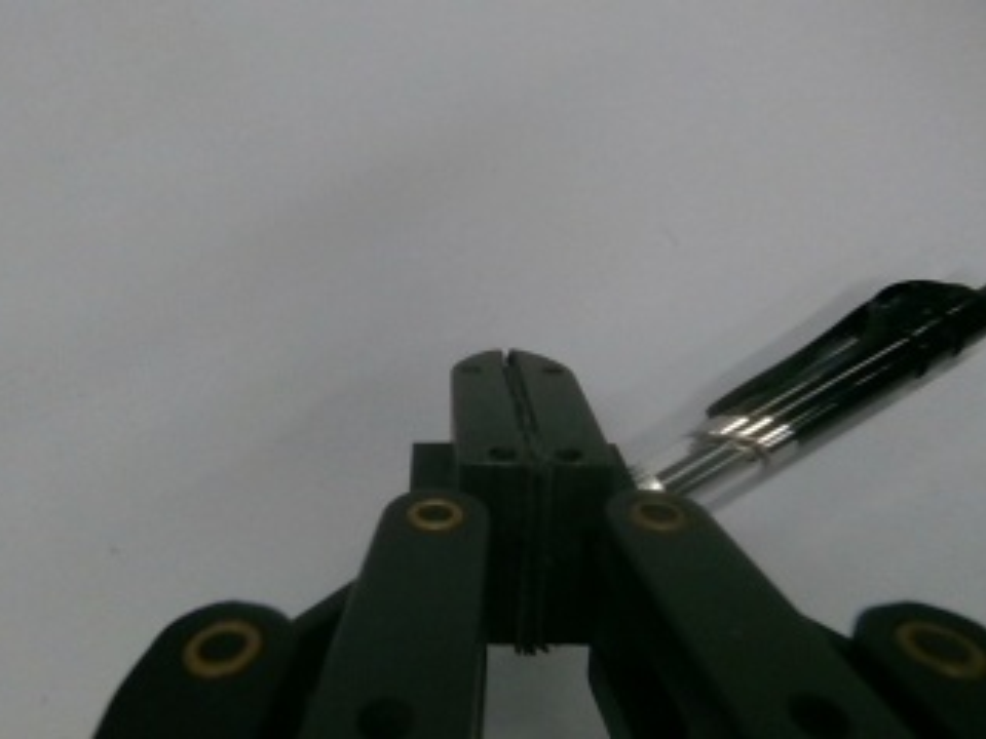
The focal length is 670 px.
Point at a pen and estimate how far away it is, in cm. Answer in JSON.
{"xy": [922, 318], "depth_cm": 11.7}
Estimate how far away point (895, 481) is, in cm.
11.2
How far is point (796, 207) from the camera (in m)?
0.136
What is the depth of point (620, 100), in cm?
15.3
